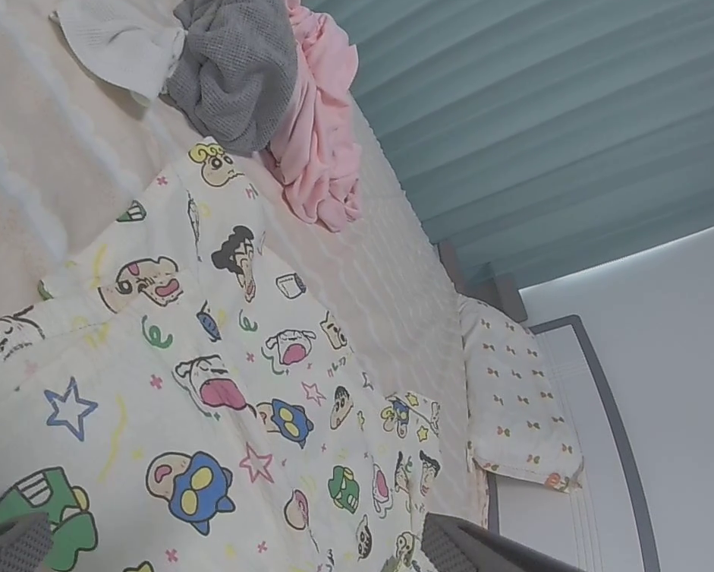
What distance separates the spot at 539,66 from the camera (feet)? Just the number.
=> 4.5
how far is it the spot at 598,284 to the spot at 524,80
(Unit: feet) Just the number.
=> 2.9
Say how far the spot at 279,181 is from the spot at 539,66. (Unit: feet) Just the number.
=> 4.6
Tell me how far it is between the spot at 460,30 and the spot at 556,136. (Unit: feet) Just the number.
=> 1.8
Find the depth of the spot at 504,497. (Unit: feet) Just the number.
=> 3.7
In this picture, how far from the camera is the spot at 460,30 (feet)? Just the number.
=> 4.4
